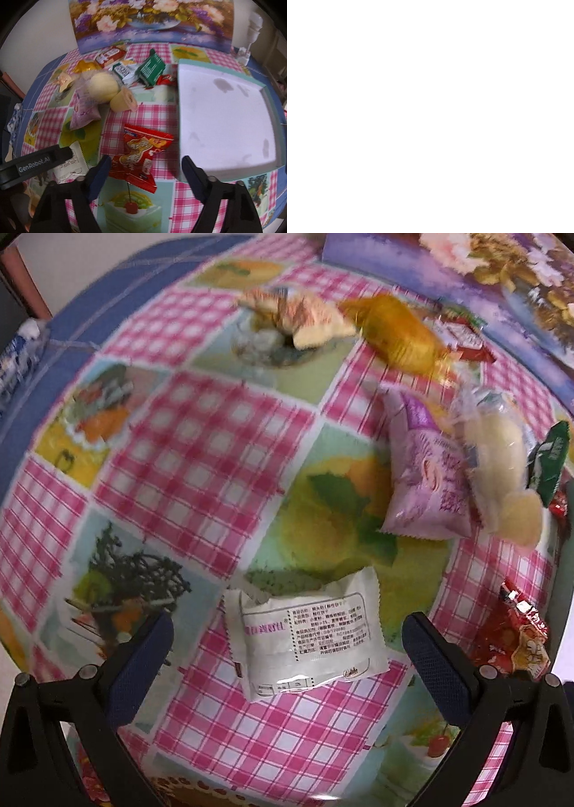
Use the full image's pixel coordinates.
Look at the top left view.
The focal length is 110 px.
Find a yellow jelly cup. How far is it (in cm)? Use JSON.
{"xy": [123, 100], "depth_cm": 16.6}
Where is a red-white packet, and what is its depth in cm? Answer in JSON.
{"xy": [110, 55], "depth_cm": 24.3}
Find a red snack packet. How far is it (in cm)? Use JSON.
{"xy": [141, 156], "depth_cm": 11.5}
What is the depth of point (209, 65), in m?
0.191
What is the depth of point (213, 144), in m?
0.152
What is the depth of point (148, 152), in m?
0.116
